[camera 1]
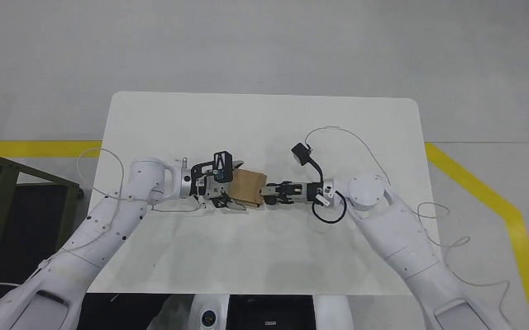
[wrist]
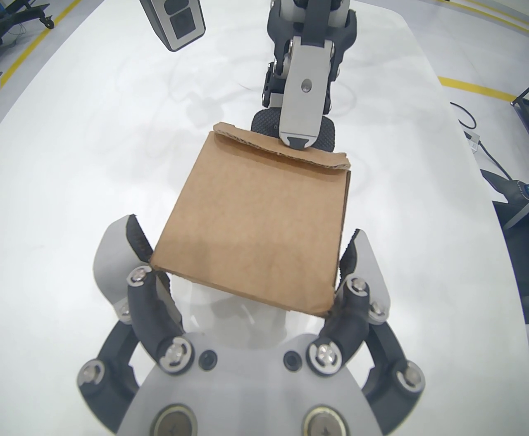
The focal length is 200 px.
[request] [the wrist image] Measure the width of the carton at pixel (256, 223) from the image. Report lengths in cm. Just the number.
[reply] 8.2
